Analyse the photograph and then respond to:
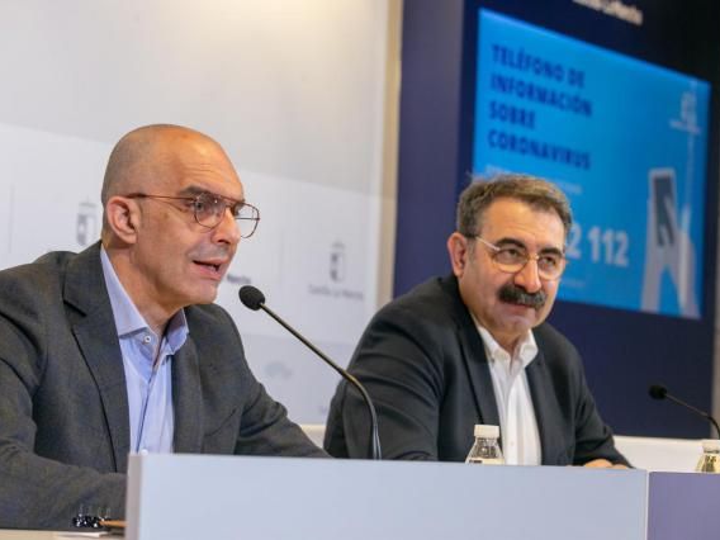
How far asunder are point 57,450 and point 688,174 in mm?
4374

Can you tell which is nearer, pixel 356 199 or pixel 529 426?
pixel 529 426

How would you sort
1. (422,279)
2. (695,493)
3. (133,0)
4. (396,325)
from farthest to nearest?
(422,279), (133,0), (396,325), (695,493)

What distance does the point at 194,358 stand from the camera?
8.93ft

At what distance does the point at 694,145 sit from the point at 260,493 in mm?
5137

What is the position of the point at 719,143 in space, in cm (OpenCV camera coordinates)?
(177, -62, 631)

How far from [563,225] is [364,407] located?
0.78 m

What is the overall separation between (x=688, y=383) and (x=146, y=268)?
4073 mm

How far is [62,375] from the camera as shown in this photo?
7.88 feet

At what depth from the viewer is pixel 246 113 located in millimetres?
4552

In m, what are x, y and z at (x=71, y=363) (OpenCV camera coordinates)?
(-0.55, 0.18, 2.43)

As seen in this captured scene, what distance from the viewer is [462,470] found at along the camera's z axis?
5.14 ft

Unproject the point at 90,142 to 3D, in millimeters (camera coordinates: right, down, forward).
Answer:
(-849, -402, 4045)

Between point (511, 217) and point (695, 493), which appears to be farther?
point (511, 217)

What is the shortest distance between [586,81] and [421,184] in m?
1.08

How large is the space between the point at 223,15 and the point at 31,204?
105cm

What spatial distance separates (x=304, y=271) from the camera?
4.70 metres

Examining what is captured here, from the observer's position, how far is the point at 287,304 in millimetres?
4633

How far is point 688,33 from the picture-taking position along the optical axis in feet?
20.3

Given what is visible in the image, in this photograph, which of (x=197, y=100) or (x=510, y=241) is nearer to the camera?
(x=510, y=241)

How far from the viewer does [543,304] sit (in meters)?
3.42

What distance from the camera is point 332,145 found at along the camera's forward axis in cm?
482

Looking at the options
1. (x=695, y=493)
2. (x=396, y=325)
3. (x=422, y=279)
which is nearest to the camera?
(x=695, y=493)
